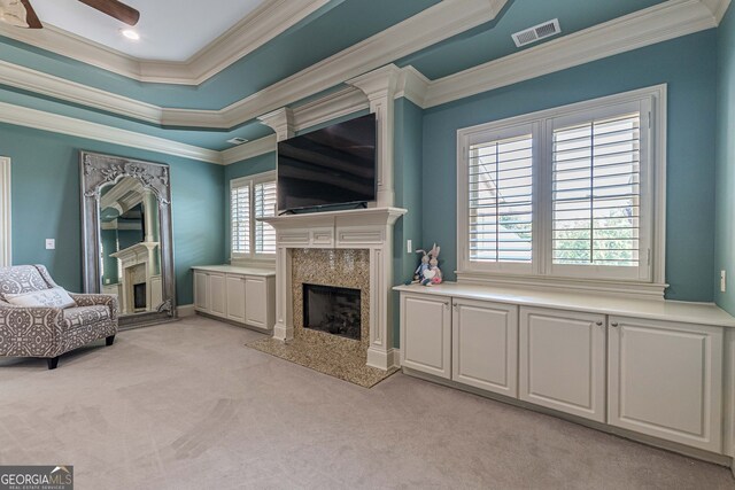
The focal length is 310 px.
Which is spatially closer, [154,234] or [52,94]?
[52,94]

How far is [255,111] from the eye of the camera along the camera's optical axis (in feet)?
13.9

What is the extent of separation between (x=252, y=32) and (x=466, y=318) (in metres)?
3.28

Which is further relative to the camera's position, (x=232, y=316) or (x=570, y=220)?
(x=232, y=316)

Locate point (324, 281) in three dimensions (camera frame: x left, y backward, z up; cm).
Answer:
(52, -378, -44)

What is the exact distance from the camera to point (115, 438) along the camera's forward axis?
205 cm

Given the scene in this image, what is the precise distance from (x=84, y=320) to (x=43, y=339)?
38 cm

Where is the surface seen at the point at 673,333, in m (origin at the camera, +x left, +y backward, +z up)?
(-1.83, -1.88, -0.53)

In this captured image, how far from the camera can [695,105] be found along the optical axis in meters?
2.22

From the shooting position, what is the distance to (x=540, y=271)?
110 inches

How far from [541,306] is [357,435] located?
5.18ft

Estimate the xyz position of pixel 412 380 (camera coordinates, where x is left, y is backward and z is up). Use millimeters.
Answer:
(-426, -2941, -1274)

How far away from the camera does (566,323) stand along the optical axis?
2209 mm

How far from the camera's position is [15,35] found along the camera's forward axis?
9.29ft

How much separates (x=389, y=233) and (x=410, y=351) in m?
1.17

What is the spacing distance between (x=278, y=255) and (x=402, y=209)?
1.93 m

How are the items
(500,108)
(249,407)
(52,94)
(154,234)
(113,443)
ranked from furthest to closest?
(154,234) → (52,94) → (500,108) → (249,407) → (113,443)

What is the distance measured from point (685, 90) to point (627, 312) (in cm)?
170

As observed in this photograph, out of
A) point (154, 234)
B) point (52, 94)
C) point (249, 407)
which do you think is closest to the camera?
point (249, 407)

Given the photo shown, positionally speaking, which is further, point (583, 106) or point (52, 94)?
point (52, 94)

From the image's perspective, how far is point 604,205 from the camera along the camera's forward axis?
2480 mm

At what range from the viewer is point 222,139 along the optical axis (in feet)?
16.7

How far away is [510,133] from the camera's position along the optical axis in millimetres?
2943
